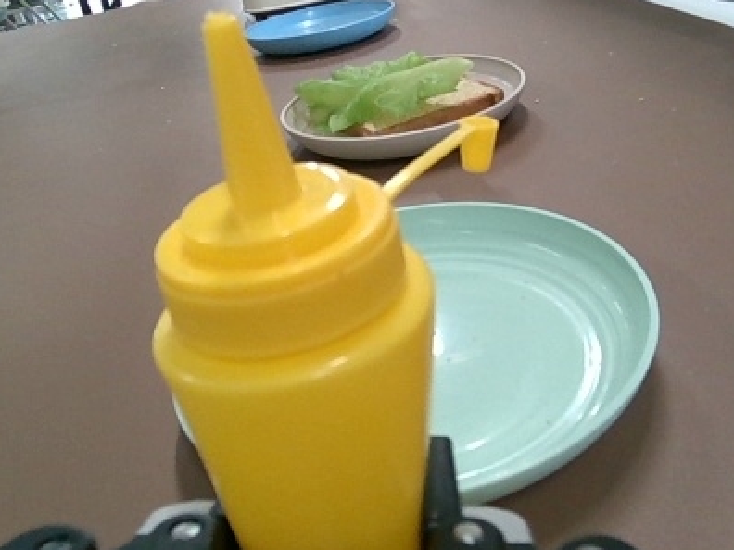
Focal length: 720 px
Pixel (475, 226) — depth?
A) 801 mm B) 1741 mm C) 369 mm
C) 369 mm
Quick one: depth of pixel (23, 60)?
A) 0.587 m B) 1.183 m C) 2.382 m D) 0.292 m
B) 1.183 m
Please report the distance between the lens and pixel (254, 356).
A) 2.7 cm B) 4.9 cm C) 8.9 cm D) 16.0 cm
C) 8.9 cm
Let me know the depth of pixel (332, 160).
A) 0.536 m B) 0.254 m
A) 0.536 m
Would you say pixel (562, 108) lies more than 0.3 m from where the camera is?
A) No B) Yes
B) Yes
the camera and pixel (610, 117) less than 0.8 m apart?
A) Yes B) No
A) Yes
